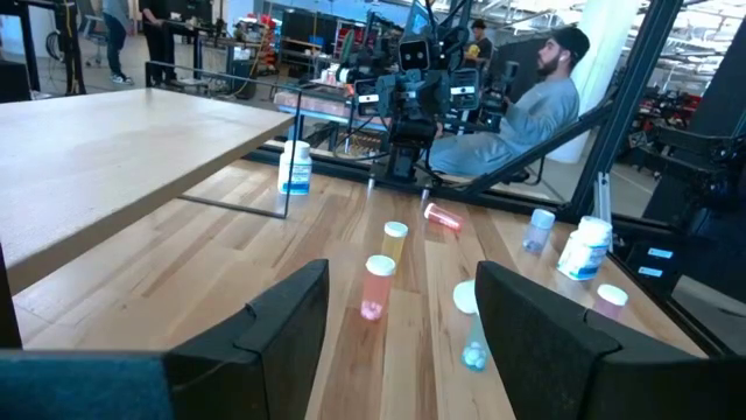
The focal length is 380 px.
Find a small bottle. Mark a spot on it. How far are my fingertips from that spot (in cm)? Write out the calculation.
Where the fingertips would meet: at (410, 279), depth ≈ 11.0 cm
Small bottle: at (381, 266), depth ≈ 34.7 cm
Forward = object depth - fingertip depth = 34.7 - 11.0 = 23.7 cm
Right of the fingertips ≈ -0.4 cm
Down from the fingertips ≈ 3.0 cm
Total distance = sqrt(forward^2 + right^2 + down^2) = sqrt(23.7^2 + (-0.4)^2 + 3.0^2) = 23.9 cm
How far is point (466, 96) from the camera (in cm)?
54.4
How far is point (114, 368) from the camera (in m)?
0.03
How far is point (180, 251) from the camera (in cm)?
41.3
